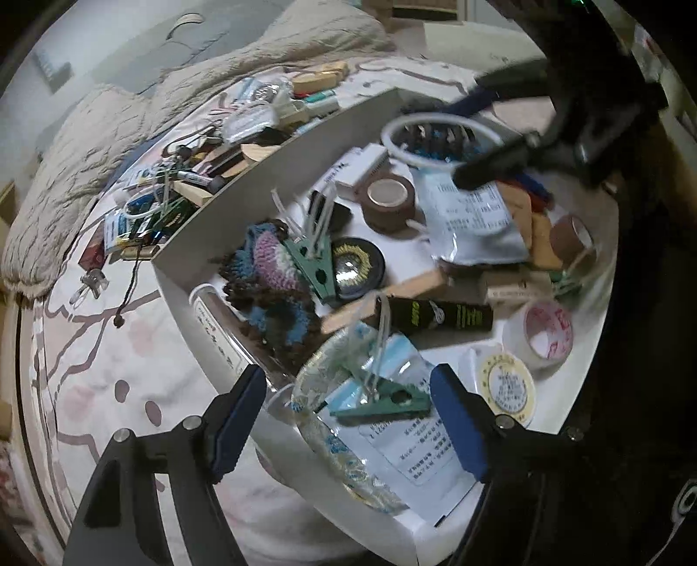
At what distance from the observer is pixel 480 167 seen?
0.354 feet

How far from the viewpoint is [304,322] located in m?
0.154

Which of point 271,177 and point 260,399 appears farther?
point 271,177

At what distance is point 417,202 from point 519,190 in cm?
9.0

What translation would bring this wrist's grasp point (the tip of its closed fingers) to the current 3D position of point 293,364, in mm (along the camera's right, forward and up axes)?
(-29, 16, -2)

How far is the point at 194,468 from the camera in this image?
5.3 cm

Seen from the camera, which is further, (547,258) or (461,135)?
(461,135)

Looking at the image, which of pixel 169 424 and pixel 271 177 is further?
pixel 271 177

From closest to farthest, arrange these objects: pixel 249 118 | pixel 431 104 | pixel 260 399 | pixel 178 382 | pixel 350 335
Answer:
pixel 260 399
pixel 350 335
pixel 178 382
pixel 431 104
pixel 249 118

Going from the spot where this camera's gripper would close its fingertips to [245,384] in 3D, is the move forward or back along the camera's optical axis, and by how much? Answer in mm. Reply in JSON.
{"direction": "back", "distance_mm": 38}

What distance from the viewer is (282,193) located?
22.5cm

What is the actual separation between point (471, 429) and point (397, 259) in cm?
13.8

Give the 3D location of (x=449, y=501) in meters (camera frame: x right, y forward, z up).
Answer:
(0.057, 0.108, -0.111)

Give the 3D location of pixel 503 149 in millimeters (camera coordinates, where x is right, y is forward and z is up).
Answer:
(75, 97, 71)

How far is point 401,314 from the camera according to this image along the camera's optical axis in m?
0.149

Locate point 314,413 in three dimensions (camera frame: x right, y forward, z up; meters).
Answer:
(-0.018, 0.140, -0.064)

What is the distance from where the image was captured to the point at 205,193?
0.255 m

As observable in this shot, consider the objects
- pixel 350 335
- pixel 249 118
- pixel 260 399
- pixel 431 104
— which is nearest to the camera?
pixel 260 399

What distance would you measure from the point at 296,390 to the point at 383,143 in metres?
0.248

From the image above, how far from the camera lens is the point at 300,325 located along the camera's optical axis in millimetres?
153

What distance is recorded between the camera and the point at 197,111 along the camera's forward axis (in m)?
0.394

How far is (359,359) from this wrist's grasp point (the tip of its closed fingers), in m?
0.019

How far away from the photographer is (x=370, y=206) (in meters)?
0.183

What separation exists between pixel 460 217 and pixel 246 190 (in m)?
0.166

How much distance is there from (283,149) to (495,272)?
0.193m

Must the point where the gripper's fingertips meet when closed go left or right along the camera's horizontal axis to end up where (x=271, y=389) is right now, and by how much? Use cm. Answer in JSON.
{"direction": "left", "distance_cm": 4.3}

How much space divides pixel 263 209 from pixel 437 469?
233 mm
